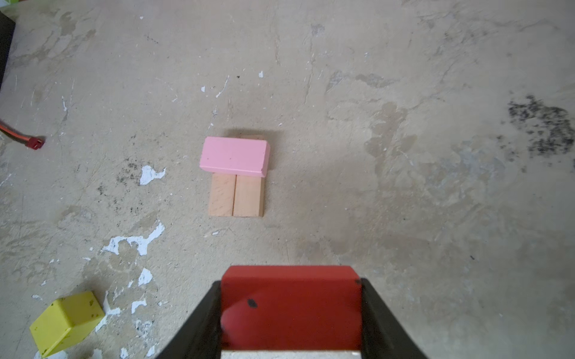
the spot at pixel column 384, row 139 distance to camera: 19.8 cm
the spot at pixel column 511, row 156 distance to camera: 17.9 cm
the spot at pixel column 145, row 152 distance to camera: 23.1 cm
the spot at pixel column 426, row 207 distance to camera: 17.8 cm
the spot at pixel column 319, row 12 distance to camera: 24.9 cm
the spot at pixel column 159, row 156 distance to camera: 22.7 cm
